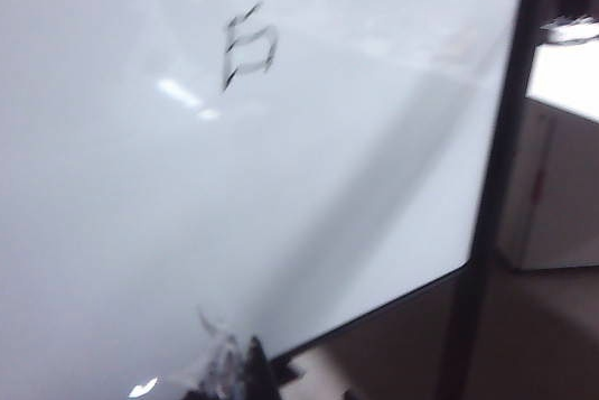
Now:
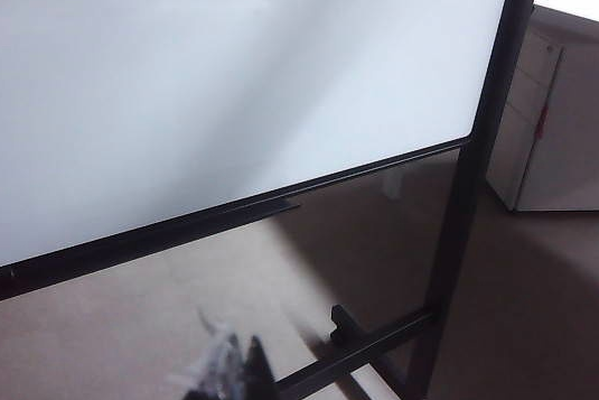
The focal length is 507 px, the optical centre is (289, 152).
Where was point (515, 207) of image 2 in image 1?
[520, 267]
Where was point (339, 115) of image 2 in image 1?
[341, 280]
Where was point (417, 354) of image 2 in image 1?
out of view
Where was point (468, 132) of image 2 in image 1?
[465, 260]
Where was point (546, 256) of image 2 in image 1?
[553, 319]
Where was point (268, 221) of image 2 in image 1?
hidden
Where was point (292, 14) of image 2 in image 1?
[291, 212]
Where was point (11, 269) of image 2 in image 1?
out of view
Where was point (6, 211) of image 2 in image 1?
out of view
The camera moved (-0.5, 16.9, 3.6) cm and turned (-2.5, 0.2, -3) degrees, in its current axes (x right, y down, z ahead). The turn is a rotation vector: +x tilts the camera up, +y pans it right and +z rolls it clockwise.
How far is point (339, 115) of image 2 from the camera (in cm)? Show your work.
Same point in image 1: (341, 280)
Lens distortion: small
With the camera's turn undone = (341, 280) rotated by (2.5, -0.2, 3) degrees = (333, 259)
Disparity in y = 259 − 115 = 144 px
Pixels from centre = 259 − 152 = 107 px
Depth = (focal length × move down − pixels from centre × move ahead) ÷ disparity = (507 × 16.9 − 107 × 3.6) ÷ 144 = (8568.3 − 385.2) ÷ 144 = 8183.1 ÷ 144 = 56.8 cm
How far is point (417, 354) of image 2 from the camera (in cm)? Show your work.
Same point in image 1: out of view, so can't triangulate
Depth ≈ 97.9 cm
